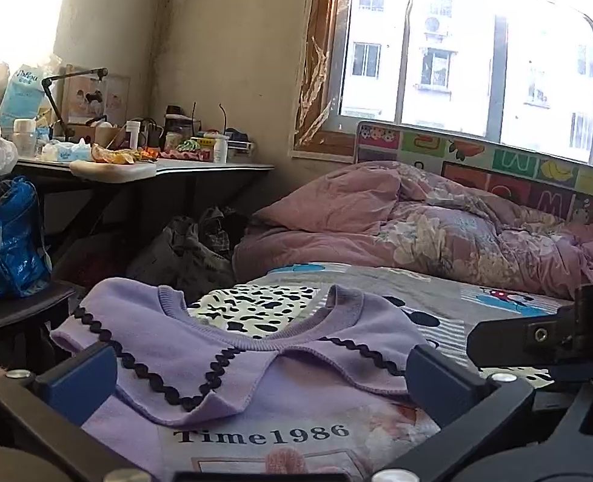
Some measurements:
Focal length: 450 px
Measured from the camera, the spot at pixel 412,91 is 66.1 inches away.
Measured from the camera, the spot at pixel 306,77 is 69.0 inches away.
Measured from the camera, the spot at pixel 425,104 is 66.0 inches away.
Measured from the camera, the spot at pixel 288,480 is 2.4 inches away.
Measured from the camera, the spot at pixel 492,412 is 3.1 inches away.
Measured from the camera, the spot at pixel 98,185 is 40.1 inches away.
